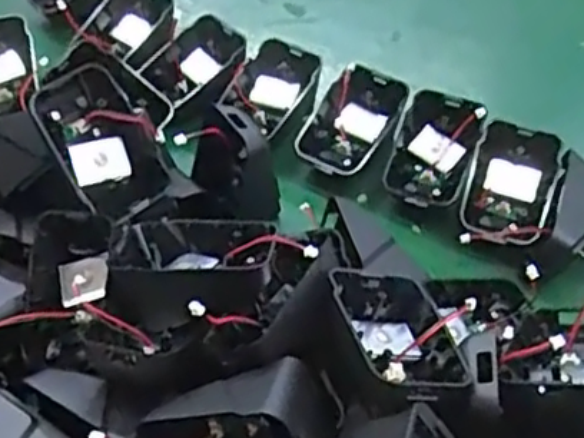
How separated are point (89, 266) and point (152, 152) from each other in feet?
0.209

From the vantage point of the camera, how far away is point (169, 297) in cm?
34.8

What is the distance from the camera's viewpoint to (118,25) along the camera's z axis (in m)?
0.539

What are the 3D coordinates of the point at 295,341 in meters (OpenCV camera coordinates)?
(0.001, 0.049, 0.324)

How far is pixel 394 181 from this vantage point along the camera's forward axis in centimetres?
45.3

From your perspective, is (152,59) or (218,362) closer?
(218,362)

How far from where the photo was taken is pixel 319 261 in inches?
13.28

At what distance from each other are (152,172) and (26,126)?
6.6cm

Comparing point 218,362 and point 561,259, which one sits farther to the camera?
point 561,259

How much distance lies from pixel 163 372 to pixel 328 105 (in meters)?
0.211

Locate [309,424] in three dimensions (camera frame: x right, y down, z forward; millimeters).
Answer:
(7, 77, 302)

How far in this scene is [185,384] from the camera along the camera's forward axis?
1.070ft

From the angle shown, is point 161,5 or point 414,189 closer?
point 414,189

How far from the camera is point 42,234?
0.372 meters

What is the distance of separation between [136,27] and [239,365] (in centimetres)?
30.0

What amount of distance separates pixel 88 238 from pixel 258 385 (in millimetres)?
112

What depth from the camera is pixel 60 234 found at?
0.369 m

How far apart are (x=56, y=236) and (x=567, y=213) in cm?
24.9

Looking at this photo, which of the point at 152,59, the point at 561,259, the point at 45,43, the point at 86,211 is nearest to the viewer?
the point at 86,211

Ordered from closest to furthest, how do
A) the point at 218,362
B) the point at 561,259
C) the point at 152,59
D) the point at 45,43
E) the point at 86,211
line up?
1. the point at 218,362
2. the point at 86,211
3. the point at 561,259
4. the point at 152,59
5. the point at 45,43

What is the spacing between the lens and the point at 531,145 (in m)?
0.443

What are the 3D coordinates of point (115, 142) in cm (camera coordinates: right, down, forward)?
(-8.5, -3.7, 39.5)

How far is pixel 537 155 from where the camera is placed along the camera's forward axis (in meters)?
0.440
